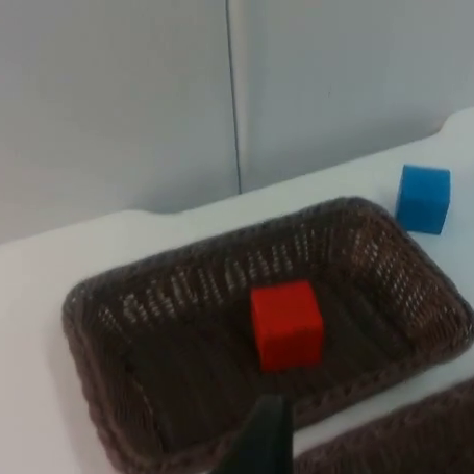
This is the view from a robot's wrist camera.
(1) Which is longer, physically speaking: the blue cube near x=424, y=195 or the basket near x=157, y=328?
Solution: basket
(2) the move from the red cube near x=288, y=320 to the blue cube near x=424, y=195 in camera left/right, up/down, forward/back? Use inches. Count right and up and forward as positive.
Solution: [5.1, 4.4, 5.5]
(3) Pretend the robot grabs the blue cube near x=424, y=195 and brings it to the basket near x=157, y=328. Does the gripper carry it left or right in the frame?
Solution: left
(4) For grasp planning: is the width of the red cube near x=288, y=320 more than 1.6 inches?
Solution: Yes.
